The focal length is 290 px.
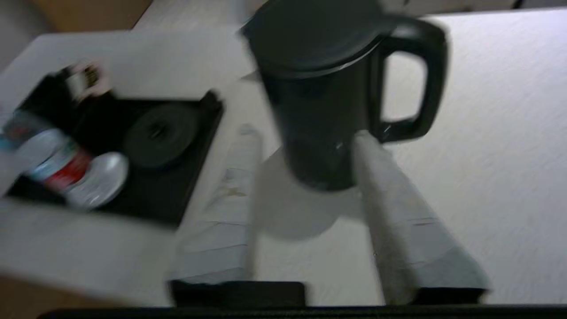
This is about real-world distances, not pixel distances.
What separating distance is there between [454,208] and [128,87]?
62.1 cm

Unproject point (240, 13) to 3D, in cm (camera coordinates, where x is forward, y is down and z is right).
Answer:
(173.4, -90.5, -27.2)

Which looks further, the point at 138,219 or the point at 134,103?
the point at 134,103

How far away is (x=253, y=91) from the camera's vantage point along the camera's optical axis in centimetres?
51.7

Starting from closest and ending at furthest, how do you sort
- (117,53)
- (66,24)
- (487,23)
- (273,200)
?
(273,200)
(487,23)
(117,53)
(66,24)

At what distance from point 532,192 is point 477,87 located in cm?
18.4

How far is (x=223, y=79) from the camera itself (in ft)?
1.812

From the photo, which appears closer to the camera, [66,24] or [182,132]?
[182,132]

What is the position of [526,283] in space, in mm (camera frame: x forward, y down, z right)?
(292, 128, 252)

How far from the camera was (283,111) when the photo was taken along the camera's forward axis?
271 mm

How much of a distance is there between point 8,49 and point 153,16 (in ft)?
3.801

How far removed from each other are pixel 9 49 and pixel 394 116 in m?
2.062

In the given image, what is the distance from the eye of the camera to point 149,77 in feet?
1.935

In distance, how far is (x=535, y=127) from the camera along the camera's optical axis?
381 millimetres

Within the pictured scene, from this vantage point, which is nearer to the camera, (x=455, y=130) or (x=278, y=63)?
(x=278, y=63)

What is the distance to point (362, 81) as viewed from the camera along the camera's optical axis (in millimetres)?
237

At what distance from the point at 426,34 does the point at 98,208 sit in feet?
1.592

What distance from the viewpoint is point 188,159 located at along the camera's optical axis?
455 millimetres

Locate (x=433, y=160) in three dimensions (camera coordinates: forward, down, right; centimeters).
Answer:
(38.7, -0.1, 20.3)

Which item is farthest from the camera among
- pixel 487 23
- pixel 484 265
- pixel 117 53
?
pixel 117 53

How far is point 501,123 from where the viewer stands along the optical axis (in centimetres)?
39.7

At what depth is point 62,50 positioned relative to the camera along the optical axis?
2.289ft

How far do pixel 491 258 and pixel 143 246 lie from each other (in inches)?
17.06
